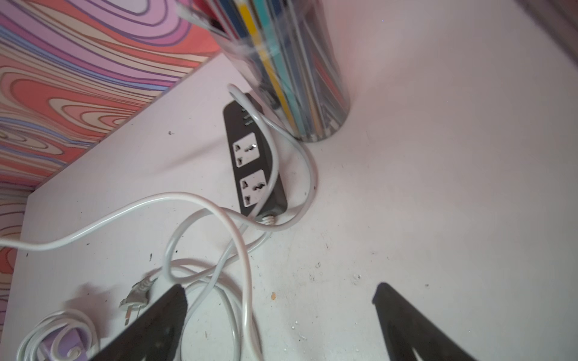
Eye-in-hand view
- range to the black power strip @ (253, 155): 0.256 metres
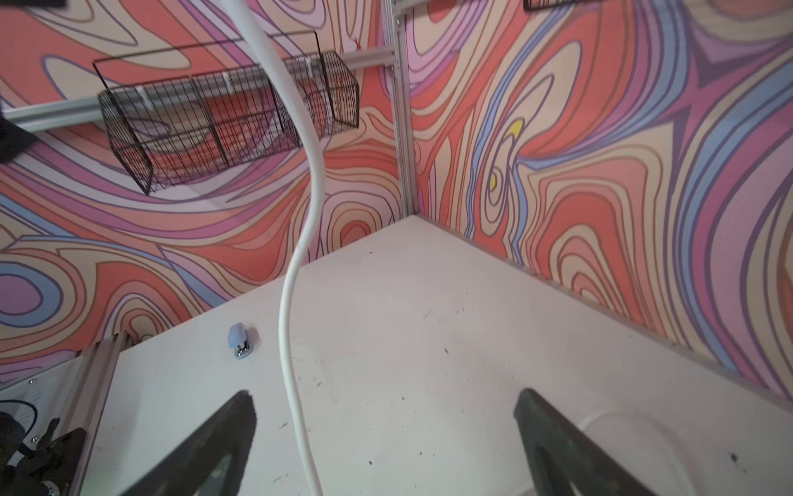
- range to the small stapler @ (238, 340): 0.456 metres
